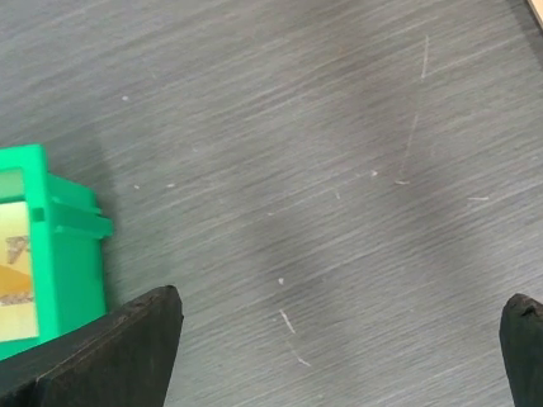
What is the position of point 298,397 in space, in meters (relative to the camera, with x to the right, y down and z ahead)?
(0.017, 0.116, 0.322)

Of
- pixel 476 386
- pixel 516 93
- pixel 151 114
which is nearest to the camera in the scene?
pixel 476 386

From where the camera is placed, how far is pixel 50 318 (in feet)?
0.89

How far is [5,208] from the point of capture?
1.175 ft

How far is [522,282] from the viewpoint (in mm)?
312

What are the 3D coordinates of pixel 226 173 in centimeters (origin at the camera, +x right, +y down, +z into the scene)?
(-2.7, -1.8, 35.1)

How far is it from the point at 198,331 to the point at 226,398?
4.4 centimetres

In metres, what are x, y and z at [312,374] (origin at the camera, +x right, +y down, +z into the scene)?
(0.025, 0.103, 0.323)

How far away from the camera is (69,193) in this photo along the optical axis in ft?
1.01

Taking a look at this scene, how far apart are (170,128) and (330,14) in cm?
12.5

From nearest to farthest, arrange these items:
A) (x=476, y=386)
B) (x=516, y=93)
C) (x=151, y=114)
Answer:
(x=476, y=386) < (x=516, y=93) < (x=151, y=114)

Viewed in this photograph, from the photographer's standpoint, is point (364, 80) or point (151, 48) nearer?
point (364, 80)

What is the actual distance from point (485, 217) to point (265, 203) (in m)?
0.14

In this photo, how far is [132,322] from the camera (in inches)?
4.87

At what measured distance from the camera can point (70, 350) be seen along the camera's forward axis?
4.13 inches

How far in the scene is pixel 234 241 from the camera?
34.3 cm

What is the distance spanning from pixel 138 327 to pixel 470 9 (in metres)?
0.31

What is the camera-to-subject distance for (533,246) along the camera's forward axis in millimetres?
315

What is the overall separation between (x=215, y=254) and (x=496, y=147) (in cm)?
18.6

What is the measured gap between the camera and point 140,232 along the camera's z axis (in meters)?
0.35

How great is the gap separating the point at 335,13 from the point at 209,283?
0.618 feet

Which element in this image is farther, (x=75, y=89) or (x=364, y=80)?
(x=75, y=89)

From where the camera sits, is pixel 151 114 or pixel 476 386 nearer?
pixel 476 386
